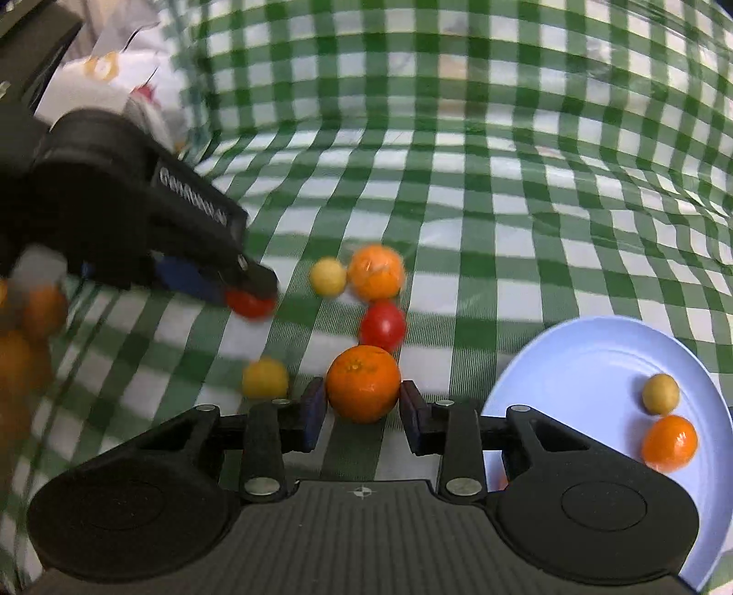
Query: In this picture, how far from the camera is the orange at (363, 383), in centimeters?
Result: 12.9 centimeters
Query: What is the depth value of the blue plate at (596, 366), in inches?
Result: 7.0 inches
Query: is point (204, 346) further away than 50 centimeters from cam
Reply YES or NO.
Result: NO
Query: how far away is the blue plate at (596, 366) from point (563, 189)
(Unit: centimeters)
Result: 20.1 centimeters
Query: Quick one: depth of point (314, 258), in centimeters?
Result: 26.2 centimeters
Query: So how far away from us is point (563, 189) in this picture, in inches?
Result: 11.4 inches
